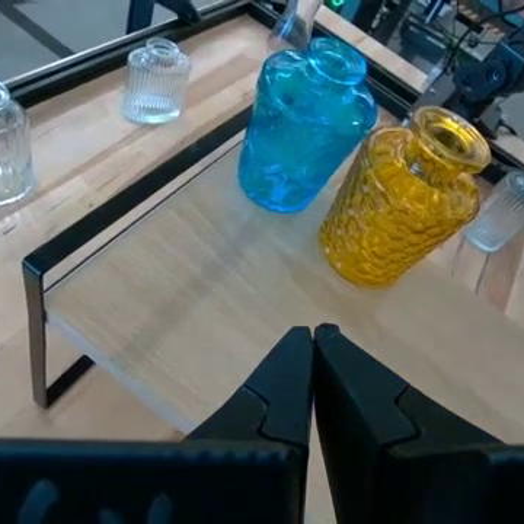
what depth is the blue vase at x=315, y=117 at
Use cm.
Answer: 25.3 cm
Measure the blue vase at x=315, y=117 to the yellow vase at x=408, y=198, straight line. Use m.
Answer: 0.066 m
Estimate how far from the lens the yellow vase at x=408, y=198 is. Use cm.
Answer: 24.4 cm
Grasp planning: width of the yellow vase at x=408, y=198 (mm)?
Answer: 70 mm
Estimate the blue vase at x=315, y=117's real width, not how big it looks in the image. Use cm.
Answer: 6.3 cm
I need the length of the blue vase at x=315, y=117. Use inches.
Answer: 4.0 in
